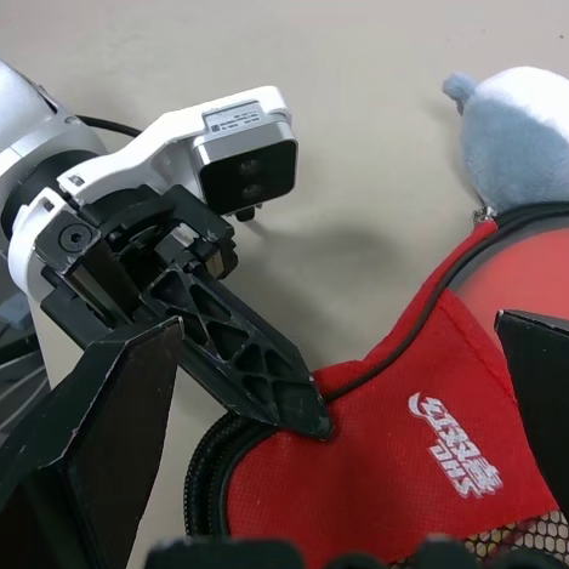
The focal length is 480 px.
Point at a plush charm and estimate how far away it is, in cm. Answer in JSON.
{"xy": [539, 141], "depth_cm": 20.6}
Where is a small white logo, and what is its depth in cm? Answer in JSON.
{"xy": [472, 474], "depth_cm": 15.3}
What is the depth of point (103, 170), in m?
0.148
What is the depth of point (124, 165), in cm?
15.0
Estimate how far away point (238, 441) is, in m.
0.154
